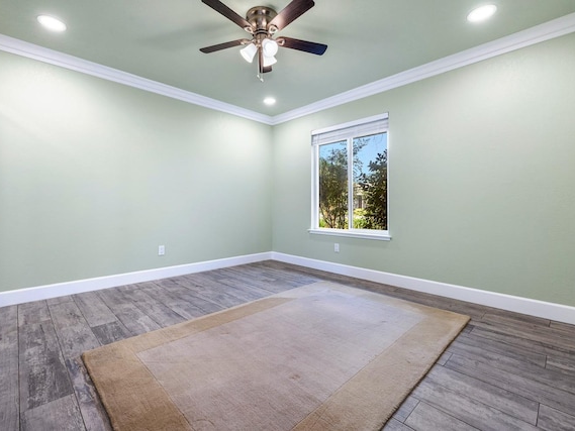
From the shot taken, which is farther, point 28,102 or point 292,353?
point 28,102

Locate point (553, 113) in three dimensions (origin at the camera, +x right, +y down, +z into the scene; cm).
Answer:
(233, -90, 250)

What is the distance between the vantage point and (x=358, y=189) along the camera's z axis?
3979mm

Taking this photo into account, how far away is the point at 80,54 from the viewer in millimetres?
2809

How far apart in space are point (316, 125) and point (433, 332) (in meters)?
3.23

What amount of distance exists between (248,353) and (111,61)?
3338mm

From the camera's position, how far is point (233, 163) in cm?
447

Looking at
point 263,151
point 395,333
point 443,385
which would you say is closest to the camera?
point 443,385

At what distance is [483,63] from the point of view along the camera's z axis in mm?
2826

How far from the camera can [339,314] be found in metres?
2.51

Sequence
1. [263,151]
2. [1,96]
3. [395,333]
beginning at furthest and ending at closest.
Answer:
[263,151], [1,96], [395,333]

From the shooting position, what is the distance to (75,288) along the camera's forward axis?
2949 mm

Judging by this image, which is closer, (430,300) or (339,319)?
(339,319)

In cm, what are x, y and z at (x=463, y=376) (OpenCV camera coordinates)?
(103, 95, 165)

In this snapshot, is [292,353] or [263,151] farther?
[263,151]

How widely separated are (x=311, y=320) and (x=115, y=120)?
3206 millimetres

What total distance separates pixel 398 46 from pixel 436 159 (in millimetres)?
1258

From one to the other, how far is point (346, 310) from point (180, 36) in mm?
3019

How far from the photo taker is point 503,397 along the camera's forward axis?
58.5 inches

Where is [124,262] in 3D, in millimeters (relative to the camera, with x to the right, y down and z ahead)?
(-2039, 595, 3326)

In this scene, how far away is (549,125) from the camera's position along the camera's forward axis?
2518mm

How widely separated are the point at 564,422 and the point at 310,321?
150cm

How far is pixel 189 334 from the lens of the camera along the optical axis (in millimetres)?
2058
